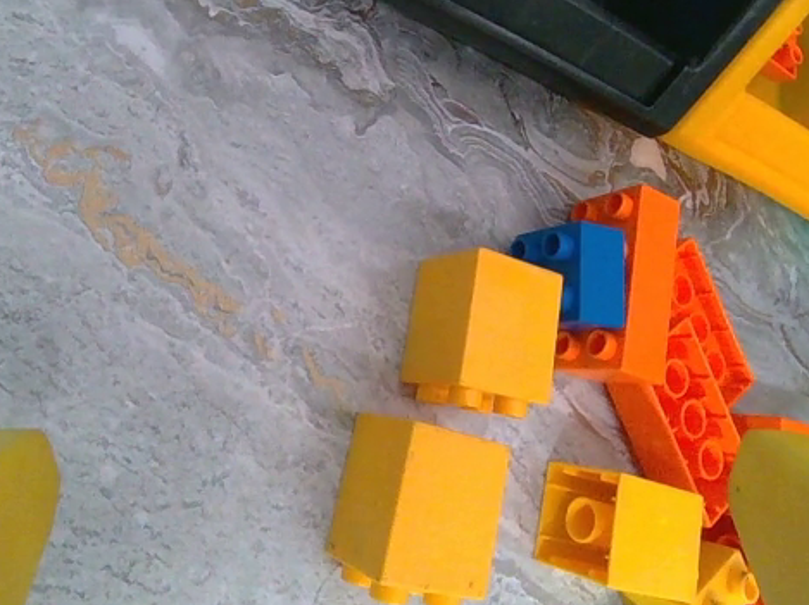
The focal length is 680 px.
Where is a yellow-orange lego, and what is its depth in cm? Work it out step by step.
Location: (421, 488)
Endpoints: (339, 498), (495, 533)
Span in pixels = √((495 − 339)² + (533 − 498)²) = 160 px
Actual span ≈ 4.3 cm
Depth = focal length × actual span / span in pixels = 680 × 4.3 / 160 = 18.3 cm
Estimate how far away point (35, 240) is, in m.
0.16
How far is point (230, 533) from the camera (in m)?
0.17
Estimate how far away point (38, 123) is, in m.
0.17
